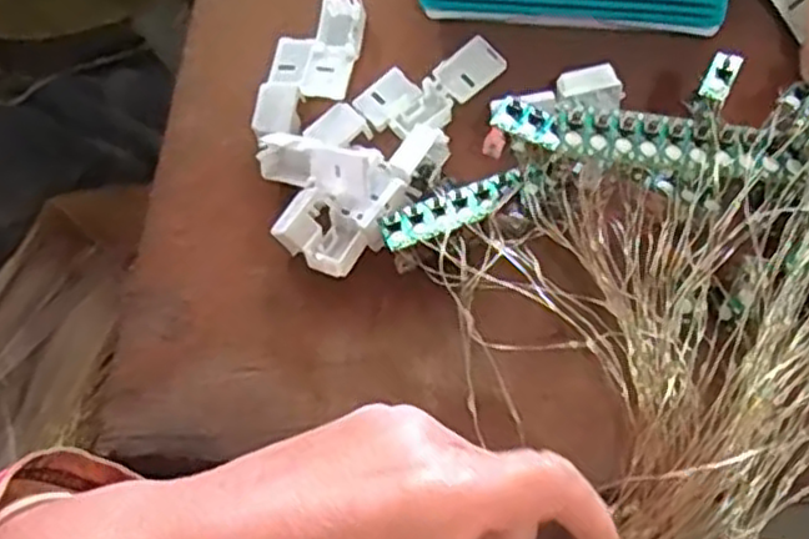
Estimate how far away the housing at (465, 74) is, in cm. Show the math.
Endpoints: (442, 91), (496, 49)
True size: about 3.0 cm
Size in pixels = sqrt((496 - 442)^2 + (91 - 49)^2) = 68 px
Focal length: about 830 px
Distance from the camera = focal length * true size / size in pixels = 830 * 3.0 / 68 = 36.6 cm
